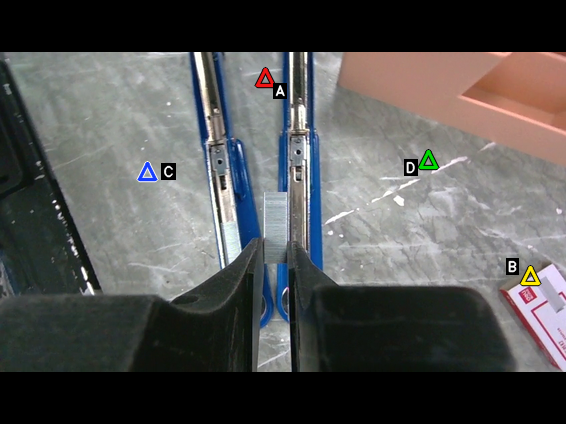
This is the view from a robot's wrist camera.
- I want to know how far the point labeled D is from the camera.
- about 23.0 cm
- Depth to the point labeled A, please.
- about 24.1 cm
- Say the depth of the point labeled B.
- about 21.6 cm
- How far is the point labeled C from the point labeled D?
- about 23.2 cm
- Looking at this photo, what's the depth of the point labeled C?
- about 24.4 cm
